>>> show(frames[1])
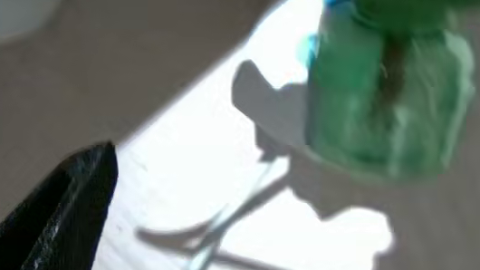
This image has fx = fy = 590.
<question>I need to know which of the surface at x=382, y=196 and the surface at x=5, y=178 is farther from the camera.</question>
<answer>The surface at x=5, y=178</answer>
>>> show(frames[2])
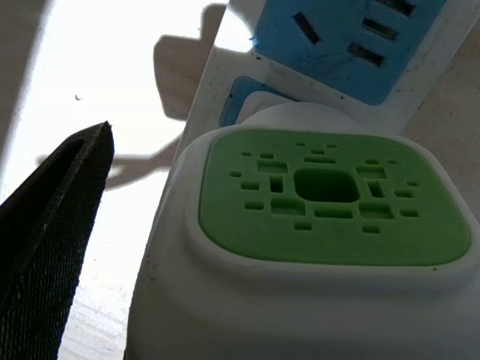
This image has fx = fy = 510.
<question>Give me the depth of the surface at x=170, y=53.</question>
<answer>About 16.5 cm</answer>
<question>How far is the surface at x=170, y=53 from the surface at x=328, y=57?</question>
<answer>About 5.9 cm</answer>
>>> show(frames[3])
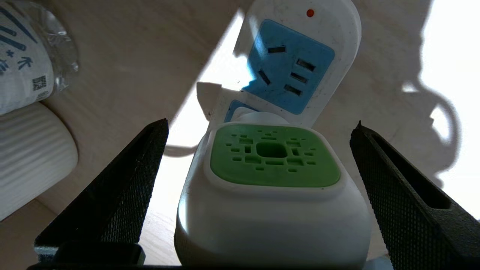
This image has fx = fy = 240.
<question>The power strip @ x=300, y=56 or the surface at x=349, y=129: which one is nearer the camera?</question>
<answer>The power strip @ x=300, y=56</answer>
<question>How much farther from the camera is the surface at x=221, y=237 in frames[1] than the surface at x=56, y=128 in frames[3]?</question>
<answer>7.9 cm</answer>
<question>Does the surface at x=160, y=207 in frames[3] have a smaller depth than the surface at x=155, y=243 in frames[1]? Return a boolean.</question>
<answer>True</answer>
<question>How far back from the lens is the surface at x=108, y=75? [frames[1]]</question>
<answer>About 27.9 cm</answer>
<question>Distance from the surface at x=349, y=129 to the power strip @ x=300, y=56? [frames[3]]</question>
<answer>About 5.7 cm</answer>
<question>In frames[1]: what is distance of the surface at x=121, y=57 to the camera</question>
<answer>About 27.4 cm</answer>
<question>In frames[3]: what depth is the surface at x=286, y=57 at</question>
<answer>About 11.9 cm</answer>
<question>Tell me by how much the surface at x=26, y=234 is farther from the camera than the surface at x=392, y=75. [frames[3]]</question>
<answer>About 16.7 cm</answer>
